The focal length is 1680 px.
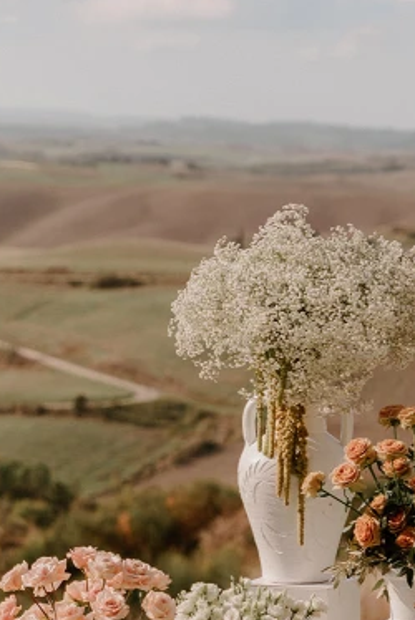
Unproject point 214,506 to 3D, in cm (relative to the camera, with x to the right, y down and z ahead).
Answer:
(7, 177, 1517)

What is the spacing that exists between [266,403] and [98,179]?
39.8ft

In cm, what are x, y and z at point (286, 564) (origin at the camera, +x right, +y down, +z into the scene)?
(27, 87, 577)

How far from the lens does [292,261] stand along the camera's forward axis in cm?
567

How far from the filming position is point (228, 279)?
5685mm

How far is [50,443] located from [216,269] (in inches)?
406

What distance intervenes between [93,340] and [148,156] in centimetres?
227

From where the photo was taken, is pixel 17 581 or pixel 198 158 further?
pixel 198 158

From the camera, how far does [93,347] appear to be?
16464mm

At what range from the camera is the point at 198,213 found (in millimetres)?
17135

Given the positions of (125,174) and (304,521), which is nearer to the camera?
(304,521)

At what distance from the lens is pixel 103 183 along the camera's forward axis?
17.7m

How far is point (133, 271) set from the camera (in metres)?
16.9

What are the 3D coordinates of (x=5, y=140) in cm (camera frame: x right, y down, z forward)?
(-215, -182, 1801)

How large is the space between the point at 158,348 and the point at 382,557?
11.1 m

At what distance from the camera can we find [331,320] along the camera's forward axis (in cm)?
557

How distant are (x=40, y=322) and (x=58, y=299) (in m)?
0.32

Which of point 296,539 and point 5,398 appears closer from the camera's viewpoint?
point 296,539

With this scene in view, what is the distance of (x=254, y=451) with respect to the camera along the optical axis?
5845 millimetres

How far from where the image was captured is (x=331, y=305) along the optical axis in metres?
5.58

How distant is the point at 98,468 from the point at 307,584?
395 inches
